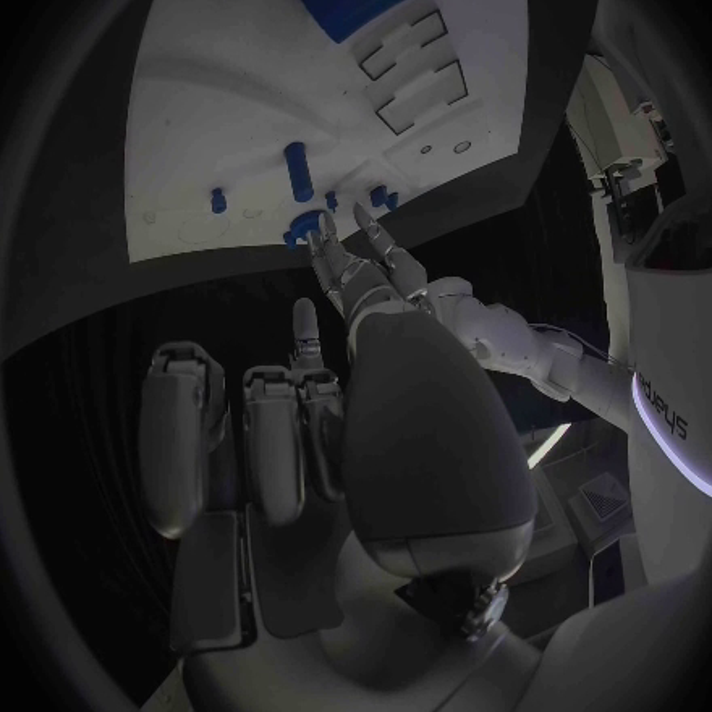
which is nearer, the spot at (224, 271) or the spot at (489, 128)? The spot at (489, 128).
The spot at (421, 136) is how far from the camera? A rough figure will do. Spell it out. One hundred seventy-three millimetres.
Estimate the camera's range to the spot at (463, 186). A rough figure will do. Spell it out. Three hundred thirty-four millimetres.
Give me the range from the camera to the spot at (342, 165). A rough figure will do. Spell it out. Two hundred millimetres.
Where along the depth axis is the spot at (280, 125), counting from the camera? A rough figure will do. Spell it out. One hundred twelve millimetres.
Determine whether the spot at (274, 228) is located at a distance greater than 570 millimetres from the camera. No.
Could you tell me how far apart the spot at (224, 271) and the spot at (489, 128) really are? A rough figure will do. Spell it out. Four hundred fifty-four millimetres.
